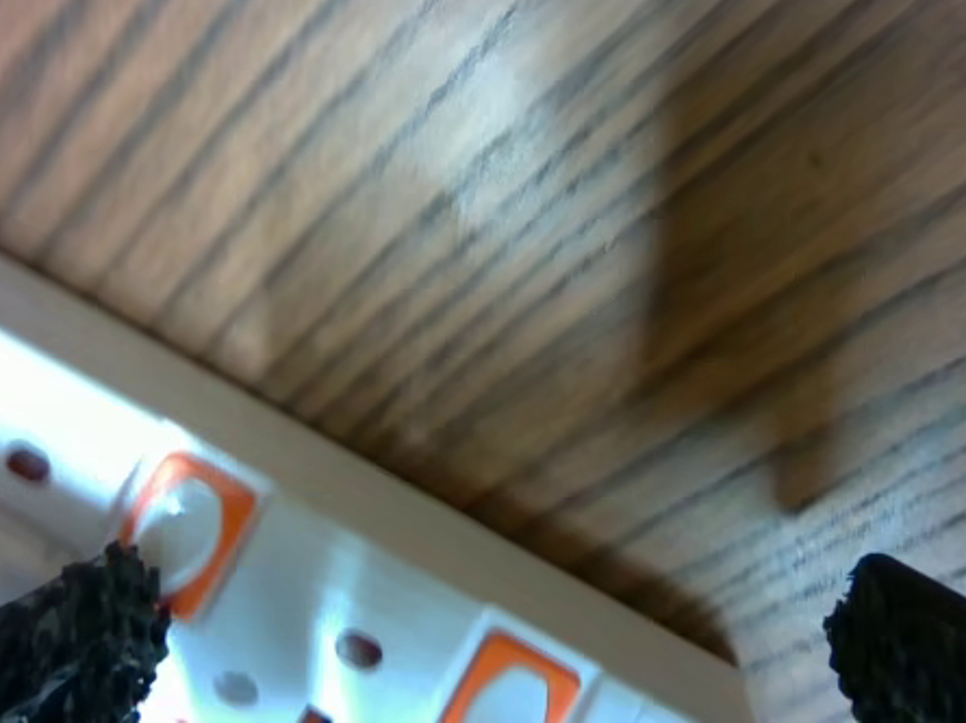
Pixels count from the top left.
Would you need to slide right to line up with the white elongated power strip at (367,611)? Write 1 for yes and 0 for no.
0

